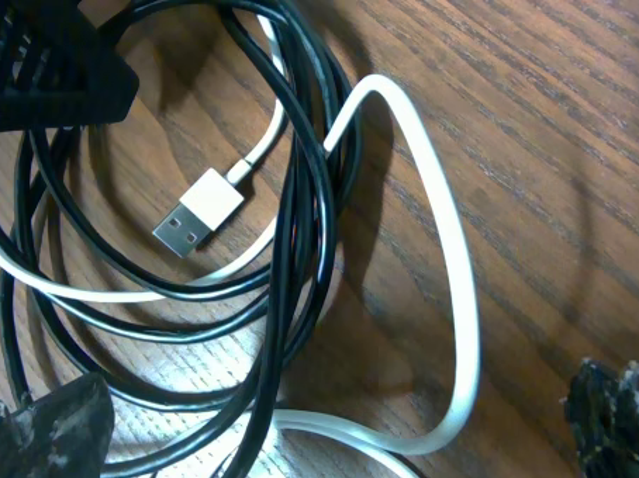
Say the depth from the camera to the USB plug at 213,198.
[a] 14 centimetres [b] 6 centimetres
a
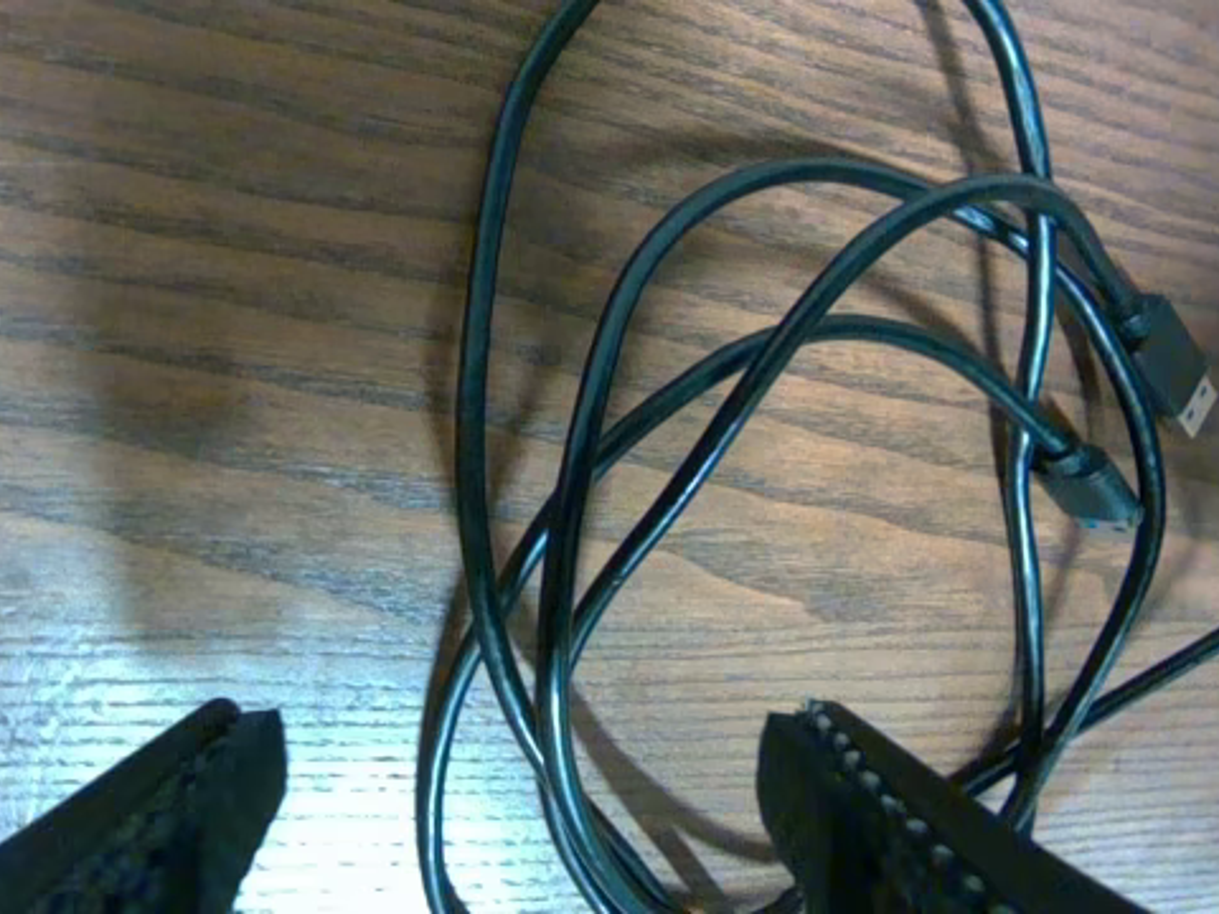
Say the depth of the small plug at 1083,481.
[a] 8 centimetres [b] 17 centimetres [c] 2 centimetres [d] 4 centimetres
b
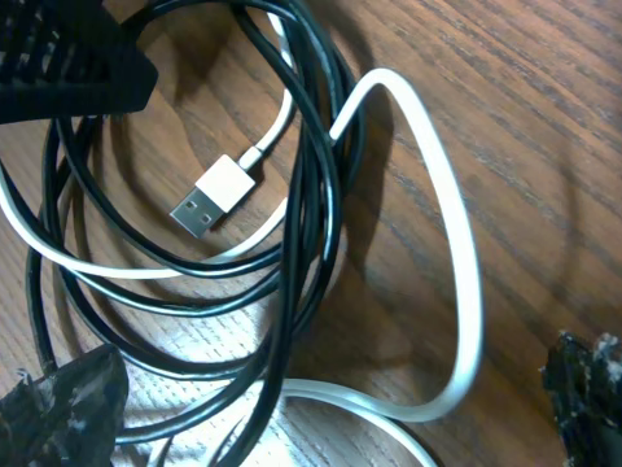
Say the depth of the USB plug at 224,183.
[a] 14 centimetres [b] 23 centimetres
a
